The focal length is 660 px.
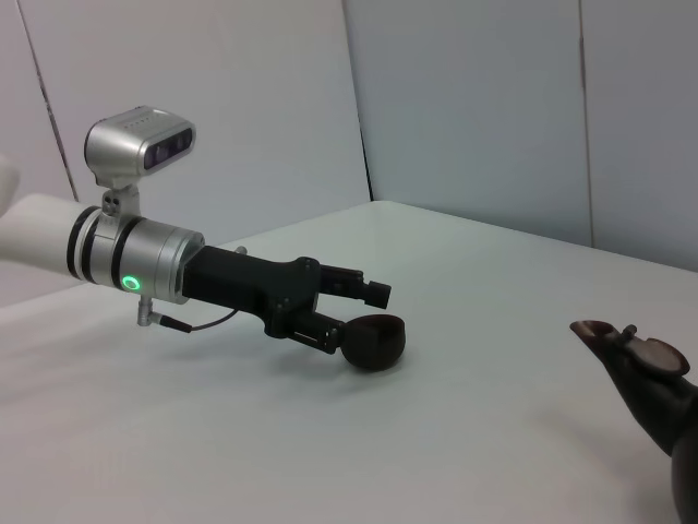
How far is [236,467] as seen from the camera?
1.321 ft

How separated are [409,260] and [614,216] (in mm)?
212

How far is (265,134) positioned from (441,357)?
0.504 m

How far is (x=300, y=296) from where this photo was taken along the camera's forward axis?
47.0cm

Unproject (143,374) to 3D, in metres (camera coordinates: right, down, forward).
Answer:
(-0.176, 0.092, 0.549)

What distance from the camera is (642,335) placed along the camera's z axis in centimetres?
48.4

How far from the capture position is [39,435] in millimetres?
479

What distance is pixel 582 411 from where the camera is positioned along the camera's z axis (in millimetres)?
405

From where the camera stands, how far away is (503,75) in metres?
0.724

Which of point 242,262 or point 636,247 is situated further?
point 636,247

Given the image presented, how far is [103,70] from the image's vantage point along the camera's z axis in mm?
775

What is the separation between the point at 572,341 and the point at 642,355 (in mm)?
196

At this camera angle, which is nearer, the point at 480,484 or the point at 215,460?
the point at 480,484

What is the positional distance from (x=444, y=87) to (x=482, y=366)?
44.1cm

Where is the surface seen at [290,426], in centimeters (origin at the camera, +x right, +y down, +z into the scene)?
(-4.3, 10.7, 43.7)

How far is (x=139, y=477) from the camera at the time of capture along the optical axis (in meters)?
0.409

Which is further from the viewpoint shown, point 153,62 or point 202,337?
point 153,62

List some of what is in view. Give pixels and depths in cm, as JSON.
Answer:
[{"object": "cup", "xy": [373, 342], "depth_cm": 47.4}]
